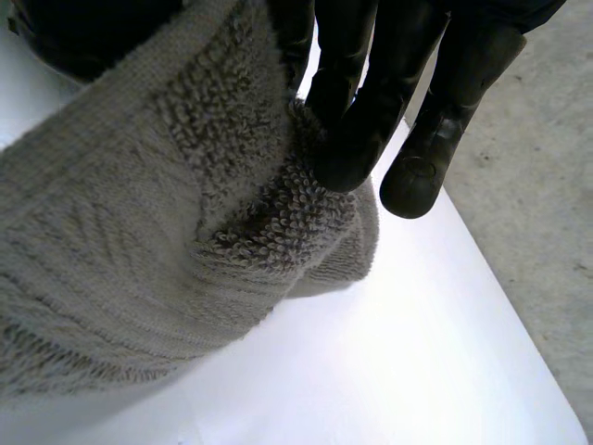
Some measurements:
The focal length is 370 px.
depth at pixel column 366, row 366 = 26.3 cm
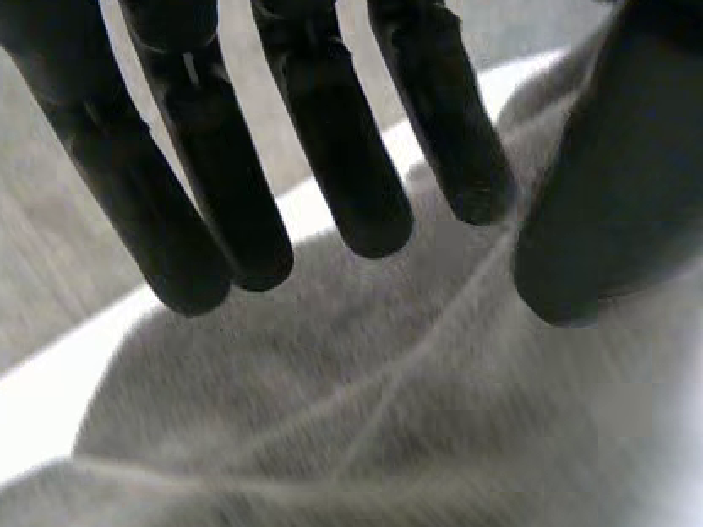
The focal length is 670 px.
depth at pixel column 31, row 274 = 65.2 cm
